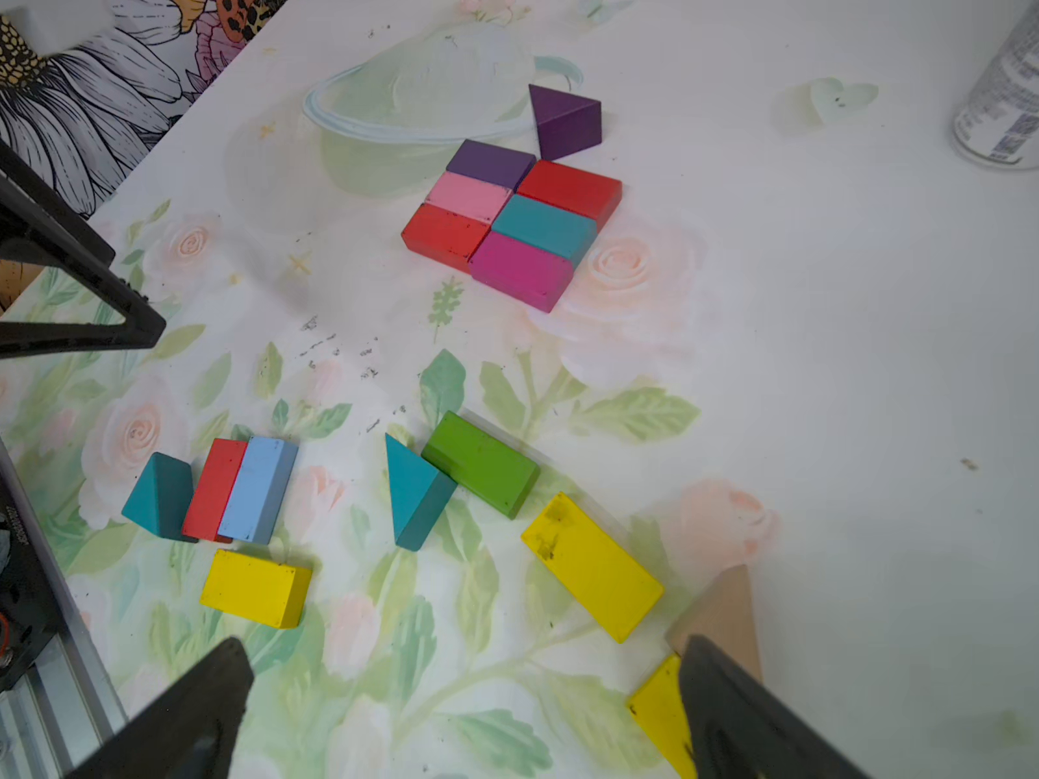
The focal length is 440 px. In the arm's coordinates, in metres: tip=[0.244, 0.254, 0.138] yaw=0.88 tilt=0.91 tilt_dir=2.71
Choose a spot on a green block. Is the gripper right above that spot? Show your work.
Green block: at (471, 456)
Where the gripper would land: (547, 630)
Gap right in the image: about -0.034 m
Gap up in the image: about 0.078 m
Image right, in the arm's axes = (cos(yaw), sin(yaw)) = (cos(0.88), sin(0.88)) = (0.637, 0.771)
Image up, in the arm's axes = (-sin(yaw), cos(yaw)) = (-0.771, 0.637)
Move = gap right * image right + gap up * image up = -0.034 * (0.637, 0.771) + 0.078 * (-0.771, 0.637) = (-0.082, 0.023) m
New position = tip + move = (0.244, 0.254) + (-0.082, 0.023) = (0.162, 0.277) m
Distance to move = sqrt((-0.082)^2 + 0.023^2) = 0.085 m
Lined up (within 0.02 m)? 0.085 >= 0.02, so no
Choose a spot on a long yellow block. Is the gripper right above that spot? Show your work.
Long yellow block: at (592, 566)
Where the gripper would land: (547, 630)
Gap right in the image: about 0.023 m
Gap up in the image: about 0.026 m
Image right, in the arm's axes = (cos(yaw), sin(yaw)) = (cos(0.88), sin(0.88)) = (0.637, 0.771)
Image up, in the arm's axes = (-sin(yaw), cos(yaw)) = (-0.771, 0.637)
Move = gap right * image right + gap up * image up = 0.023 * (0.637, 0.771) + 0.026 * (-0.771, 0.637) = (-0.005, 0.034) m
New position = tip + move = (0.244, 0.254) + (-0.005, 0.034) = (0.239, 0.288) m
Distance to move = sqrt((-0.005)^2 + 0.034^2) = 0.034 m
Lined up (within 0.02 m)? 0.034 >= 0.02, so no
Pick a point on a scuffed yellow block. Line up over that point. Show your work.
Scuffed yellow block: at (657, 709)
Where the gripper would land: (547, 630)
Gap right in the image: about 0.043 m
Gap up in the image: about -0.025 m
Image right, in the arm's axes = (cos(yaw), sin(yaw)) = (cos(0.88), sin(0.88)) = (0.637, 0.771)
Image up, in the arm's axes = (-sin(yaw), cos(yaw)) = (-0.771, 0.637)
Move = gap right * image right + gap up * image up = 0.043 * (0.637, 0.771) + (-0.025) * (-0.771, 0.637) = (0.047, 0.017) m
New position = tip + move = (0.244, 0.254) + (0.047, 0.017) = (0.291, 0.271) m
Distance to move = sqrt(0.047^2 + 0.017^2) = 0.050 m
Already lined up (within 0.02 m)? 0.050 >= 0.02, so no
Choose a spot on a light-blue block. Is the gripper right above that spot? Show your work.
Light-blue block: at (254, 501)
Where the gripper would land: (547, 630)
Gap right in the image: about -0.169 m
Gap up in the image: about 0.064 m
Image right, in the arm's axes = (cos(yaw), sin(yaw)) = (cos(0.88), sin(0.88)) = (0.637, 0.771)
Image up, in the arm's axes = (-sin(yaw), cos(yaw)) = (-0.771, 0.637)
Move = gap right * image right + gap up * image up = -0.169 * (0.637, 0.771) + 0.064 * (-0.771, 0.637) = (-0.157, -0.090) m
New position = tip + move = (0.244, 0.254) + (-0.157, -0.090) = (0.087, 0.164) m
Distance to move = sqrt((-0.157)^2 + (-0.090)^2) = 0.181 m
Lined up (within 0.02 m)? 0.181 >= 0.02, so no
